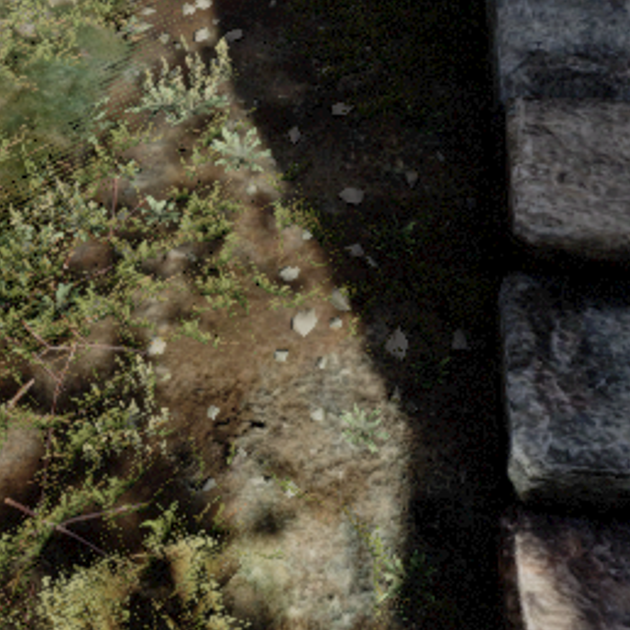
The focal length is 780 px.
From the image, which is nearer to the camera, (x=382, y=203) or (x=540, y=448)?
(x=540, y=448)

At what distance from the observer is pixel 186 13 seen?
14.8 ft

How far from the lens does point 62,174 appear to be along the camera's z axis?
3.66 metres

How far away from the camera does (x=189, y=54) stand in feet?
13.7

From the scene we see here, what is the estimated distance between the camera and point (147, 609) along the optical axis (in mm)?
2818

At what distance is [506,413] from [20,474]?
1.76 m

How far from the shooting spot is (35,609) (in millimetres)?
2641

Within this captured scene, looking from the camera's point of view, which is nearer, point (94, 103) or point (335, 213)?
point (335, 213)

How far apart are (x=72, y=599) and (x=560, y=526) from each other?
1537mm

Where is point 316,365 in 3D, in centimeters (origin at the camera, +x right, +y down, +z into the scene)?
(0, 17, 328)

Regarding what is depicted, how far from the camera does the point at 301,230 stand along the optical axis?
11.9 ft

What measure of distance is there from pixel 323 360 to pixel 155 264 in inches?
35.0

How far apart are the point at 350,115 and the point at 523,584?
7.73 ft

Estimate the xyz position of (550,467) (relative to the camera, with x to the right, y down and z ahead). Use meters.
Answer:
(0.67, 0.40, 2.44)

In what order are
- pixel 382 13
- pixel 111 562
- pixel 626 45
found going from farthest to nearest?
1. pixel 382 13
2. pixel 626 45
3. pixel 111 562

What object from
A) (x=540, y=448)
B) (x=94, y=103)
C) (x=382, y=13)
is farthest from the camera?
(x=382, y=13)

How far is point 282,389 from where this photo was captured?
127 inches

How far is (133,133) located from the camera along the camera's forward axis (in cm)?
385

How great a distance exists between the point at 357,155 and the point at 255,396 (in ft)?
4.55

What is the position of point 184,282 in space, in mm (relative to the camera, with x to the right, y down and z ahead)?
(-582, -171, 3482)

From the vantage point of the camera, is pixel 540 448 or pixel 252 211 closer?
pixel 540 448

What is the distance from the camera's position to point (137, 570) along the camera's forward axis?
281 centimetres

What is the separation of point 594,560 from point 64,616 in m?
1.64
